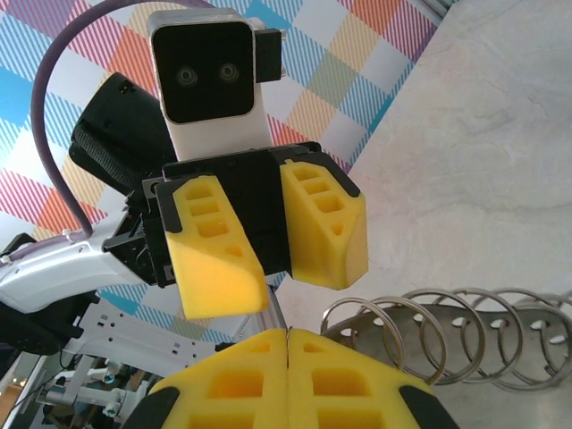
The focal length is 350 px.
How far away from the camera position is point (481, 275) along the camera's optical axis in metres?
0.368

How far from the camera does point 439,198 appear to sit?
475mm

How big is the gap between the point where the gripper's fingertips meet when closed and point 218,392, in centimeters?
2.7

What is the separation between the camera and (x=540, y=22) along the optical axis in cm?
45.9

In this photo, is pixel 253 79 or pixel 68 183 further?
pixel 68 183

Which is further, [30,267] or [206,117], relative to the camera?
[30,267]

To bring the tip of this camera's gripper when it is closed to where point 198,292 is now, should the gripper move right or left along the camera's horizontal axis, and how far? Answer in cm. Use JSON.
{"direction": "left", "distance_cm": 2.9}

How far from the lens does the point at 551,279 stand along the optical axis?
0.306 m

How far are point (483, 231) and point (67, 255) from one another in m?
0.431

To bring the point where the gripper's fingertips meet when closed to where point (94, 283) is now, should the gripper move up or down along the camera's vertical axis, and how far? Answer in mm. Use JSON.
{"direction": "down", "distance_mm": 31}

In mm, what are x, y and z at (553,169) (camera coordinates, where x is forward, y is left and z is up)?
(351, -275, 47)

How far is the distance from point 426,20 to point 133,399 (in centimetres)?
152.3

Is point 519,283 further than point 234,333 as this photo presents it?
No

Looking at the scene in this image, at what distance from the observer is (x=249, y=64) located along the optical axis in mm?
154

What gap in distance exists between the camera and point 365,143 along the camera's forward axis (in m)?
0.808

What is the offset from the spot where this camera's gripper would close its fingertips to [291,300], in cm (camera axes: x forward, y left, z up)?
(62.3, -1.9, -13.8)

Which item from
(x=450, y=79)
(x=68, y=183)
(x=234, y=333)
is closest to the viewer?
(x=450, y=79)

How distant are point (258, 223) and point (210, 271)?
0.239 feet

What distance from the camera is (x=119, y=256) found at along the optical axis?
297mm

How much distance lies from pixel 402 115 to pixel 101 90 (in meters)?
0.571

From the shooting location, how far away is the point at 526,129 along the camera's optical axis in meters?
0.402

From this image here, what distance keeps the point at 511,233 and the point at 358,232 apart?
0.315 meters

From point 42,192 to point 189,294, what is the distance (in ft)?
2.427

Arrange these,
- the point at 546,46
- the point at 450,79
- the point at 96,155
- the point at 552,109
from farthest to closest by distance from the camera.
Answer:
the point at 450,79 → the point at 546,46 → the point at 552,109 → the point at 96,155

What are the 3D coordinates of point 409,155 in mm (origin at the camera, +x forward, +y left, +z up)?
(584, -213, 101)

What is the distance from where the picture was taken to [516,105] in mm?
431

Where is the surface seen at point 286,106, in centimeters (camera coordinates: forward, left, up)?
(74.5, -1.0, 23.1)
